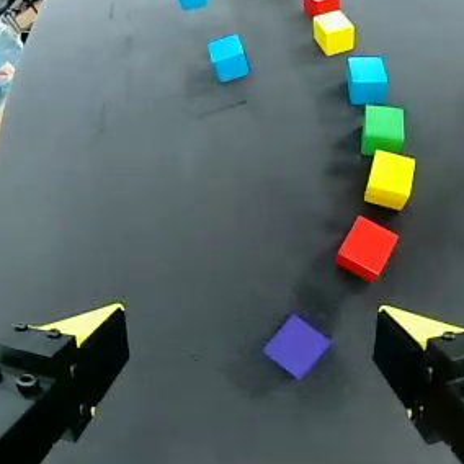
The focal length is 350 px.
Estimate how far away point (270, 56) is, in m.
0.333
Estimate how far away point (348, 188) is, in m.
0.259
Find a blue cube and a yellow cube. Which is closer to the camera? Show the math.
Blue cube: pixel (227, 51), depth ≈ 30.6 cm
Yellow cube: pixel (391, 177), depth ≈ 22.5 cm
Compare the depths: 22.5 < 30.6
Closer: yellow cube
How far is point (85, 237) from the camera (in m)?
0.285
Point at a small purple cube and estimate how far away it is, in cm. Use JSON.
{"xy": [296, 345], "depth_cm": 19.2}
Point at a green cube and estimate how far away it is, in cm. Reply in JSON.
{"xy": [384, 121], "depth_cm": 24.4}
